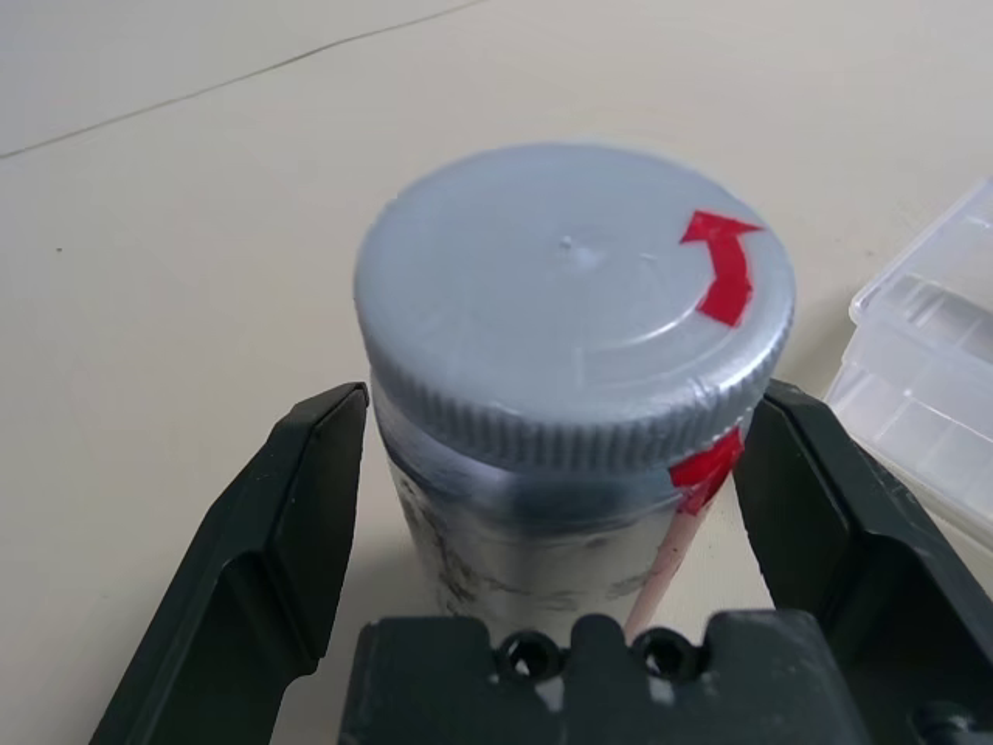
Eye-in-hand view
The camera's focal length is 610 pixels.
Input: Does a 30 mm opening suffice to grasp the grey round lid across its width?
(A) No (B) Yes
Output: (A) No
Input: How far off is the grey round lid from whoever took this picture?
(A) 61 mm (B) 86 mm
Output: (A) 61 mm
